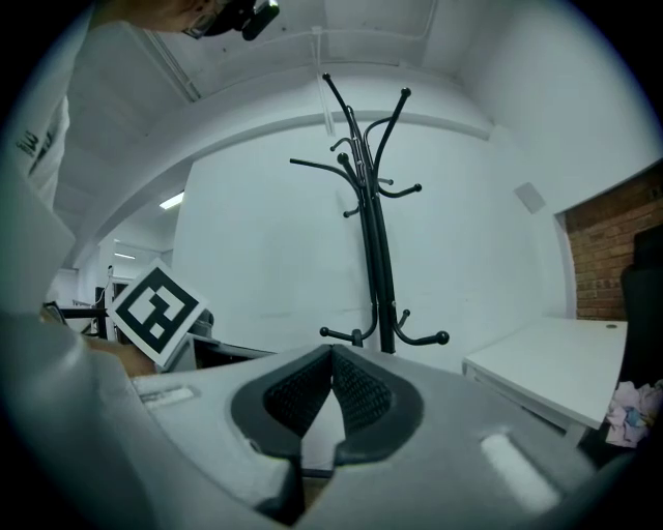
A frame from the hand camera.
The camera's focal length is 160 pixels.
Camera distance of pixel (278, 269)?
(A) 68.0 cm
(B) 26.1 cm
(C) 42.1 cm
A
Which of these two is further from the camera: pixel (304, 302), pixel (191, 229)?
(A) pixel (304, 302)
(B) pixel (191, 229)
B
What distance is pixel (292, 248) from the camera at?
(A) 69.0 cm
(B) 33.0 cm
A
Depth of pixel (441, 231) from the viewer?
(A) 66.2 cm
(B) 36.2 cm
A
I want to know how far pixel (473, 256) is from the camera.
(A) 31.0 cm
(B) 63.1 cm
B
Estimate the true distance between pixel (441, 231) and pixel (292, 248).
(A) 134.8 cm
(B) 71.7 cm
B
